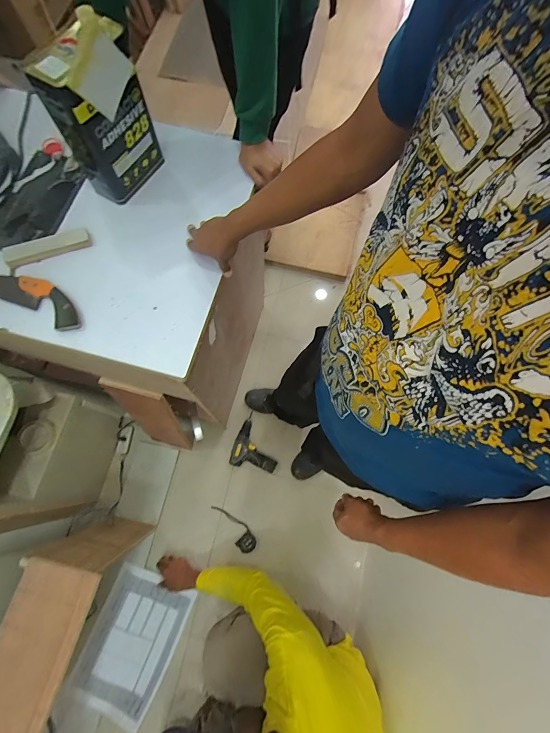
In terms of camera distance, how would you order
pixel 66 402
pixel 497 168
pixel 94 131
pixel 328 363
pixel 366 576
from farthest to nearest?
pixel 366 576, pixel 66 402, pixel 94 131, pixel 328 363, pixel 497 168

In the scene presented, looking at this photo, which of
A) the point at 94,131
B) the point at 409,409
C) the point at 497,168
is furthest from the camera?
the point at 94,131

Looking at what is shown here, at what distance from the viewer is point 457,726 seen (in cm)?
72.8

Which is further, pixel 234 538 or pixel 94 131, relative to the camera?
pixel 234 538

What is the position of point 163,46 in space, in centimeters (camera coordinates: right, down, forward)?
(-55.1, -157.5, 162.1)

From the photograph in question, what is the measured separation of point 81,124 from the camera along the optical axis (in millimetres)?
564

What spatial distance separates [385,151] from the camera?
39.9 cm

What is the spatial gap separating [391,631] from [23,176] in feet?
5.17

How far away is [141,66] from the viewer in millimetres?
1609

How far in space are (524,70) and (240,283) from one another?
82.8cm

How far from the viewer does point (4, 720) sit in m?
0.69

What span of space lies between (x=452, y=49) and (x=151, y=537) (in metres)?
1.48

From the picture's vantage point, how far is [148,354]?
63.9cm

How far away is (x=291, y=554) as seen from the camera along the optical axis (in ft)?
4.20

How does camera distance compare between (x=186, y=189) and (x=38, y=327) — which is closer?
(x=38, y=327)

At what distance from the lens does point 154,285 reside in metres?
0.70

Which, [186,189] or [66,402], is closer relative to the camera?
[186,189]

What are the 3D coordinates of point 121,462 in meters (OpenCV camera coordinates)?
(-0.622, 0.389, 1.336)

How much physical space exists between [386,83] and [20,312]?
71.4cm

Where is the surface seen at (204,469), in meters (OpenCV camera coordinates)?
(-0.289, 0.420, 1.345)

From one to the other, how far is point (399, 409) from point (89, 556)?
976mm

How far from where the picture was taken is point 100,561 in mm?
882

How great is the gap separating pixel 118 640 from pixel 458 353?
4.860 ft
